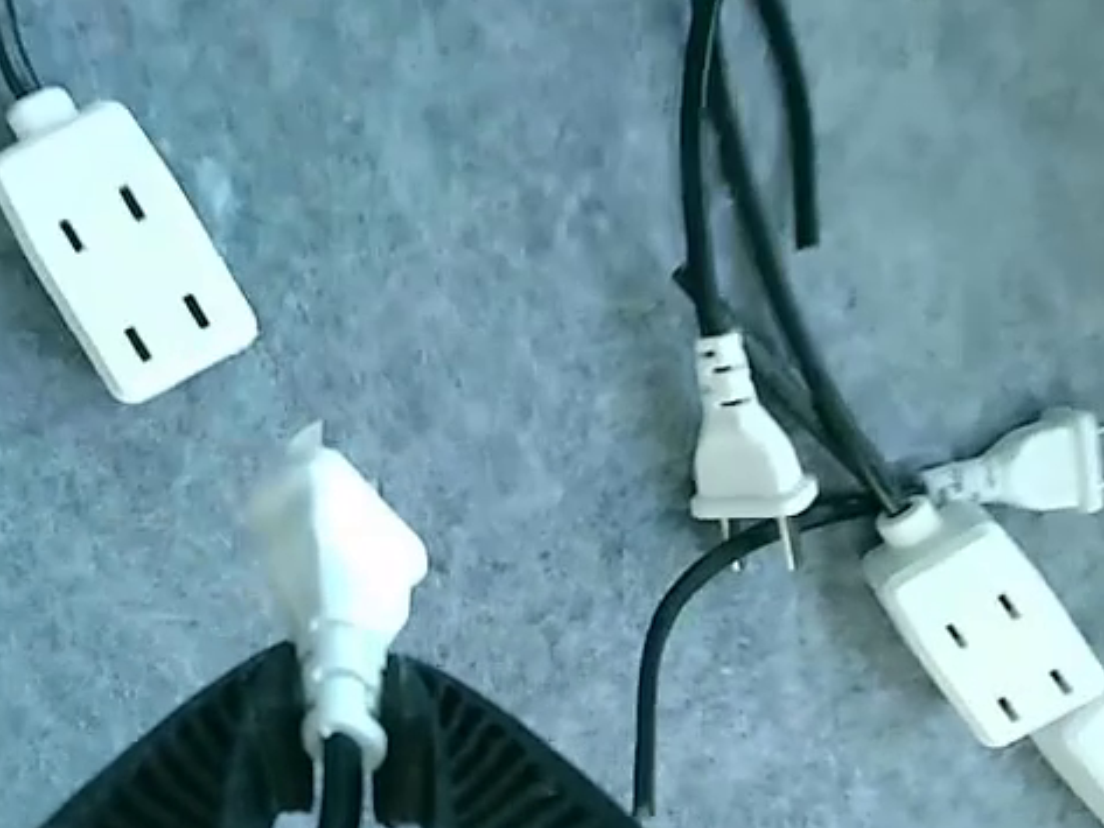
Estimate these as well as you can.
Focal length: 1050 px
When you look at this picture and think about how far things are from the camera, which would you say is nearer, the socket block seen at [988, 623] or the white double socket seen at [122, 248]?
The white double socket.

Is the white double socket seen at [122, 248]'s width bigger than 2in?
No.

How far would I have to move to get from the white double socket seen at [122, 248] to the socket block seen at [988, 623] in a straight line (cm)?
Around 19.0cm.

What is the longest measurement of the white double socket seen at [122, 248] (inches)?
Around 2.2in.

